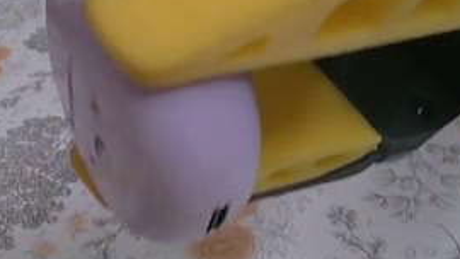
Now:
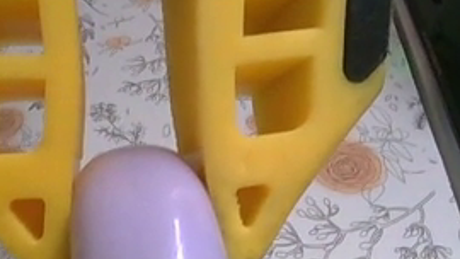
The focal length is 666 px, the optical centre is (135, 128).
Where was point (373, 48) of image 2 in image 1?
moved
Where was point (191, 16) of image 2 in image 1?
moved
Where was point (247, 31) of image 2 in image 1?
moved
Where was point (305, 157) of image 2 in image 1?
moved
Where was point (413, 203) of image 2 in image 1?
out of view
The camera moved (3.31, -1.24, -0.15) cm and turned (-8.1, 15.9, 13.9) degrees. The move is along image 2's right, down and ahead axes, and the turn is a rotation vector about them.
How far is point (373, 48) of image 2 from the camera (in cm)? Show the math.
In image 1: it moved, so can't triangulate
Estimated depth ≈ 8.8 cm
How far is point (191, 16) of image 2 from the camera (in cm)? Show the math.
In image 1: it moved, so can't triangulate
Estimated depth ≈ 8.8 cm
